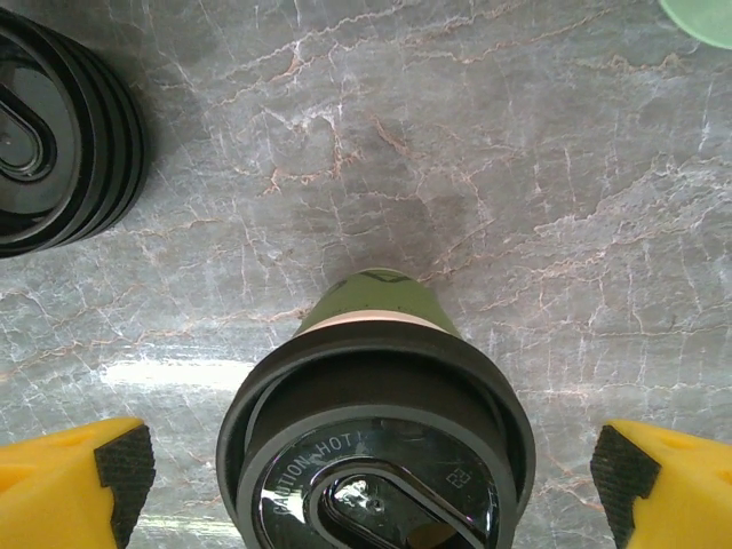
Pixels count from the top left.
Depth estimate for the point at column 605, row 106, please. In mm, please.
202
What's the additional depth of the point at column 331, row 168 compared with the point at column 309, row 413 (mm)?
110
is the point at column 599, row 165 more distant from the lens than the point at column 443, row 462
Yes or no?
Yes
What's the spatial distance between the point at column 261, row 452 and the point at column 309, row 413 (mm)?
16
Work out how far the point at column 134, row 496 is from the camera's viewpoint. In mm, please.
88
